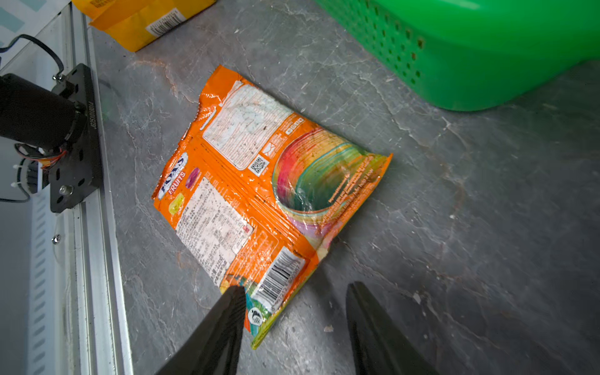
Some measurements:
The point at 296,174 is 0.026 m above the table.
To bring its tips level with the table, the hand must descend 0.045 m.
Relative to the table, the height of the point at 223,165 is 0.022 m.
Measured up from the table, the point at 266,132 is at 0.020 m.
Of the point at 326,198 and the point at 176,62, the point at 326,198 is higher.
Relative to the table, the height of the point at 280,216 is 0.026 m.
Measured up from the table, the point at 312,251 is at 0.021 m.
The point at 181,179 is 0.021 m above the table.
